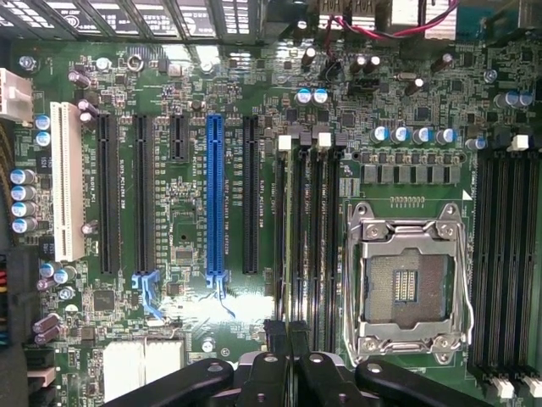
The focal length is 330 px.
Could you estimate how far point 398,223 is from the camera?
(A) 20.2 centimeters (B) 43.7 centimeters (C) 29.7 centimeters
(A) 20.2 centimeters
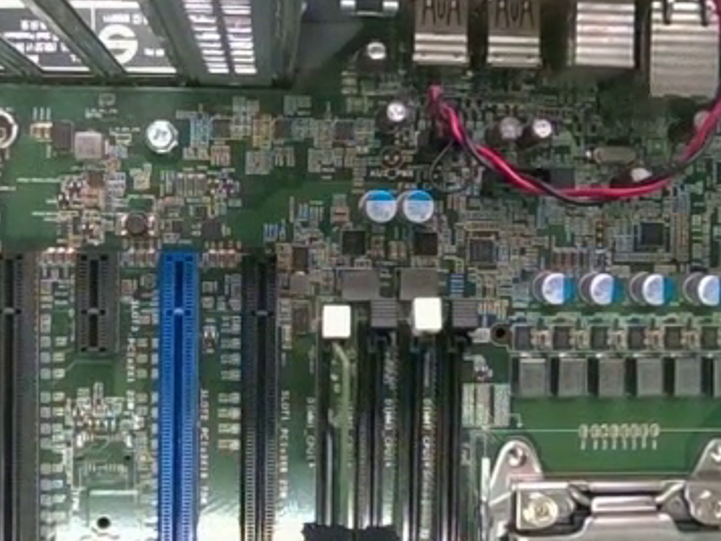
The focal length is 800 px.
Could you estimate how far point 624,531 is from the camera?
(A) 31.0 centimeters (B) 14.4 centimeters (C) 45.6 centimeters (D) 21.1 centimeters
(D) 21.1 centimeters
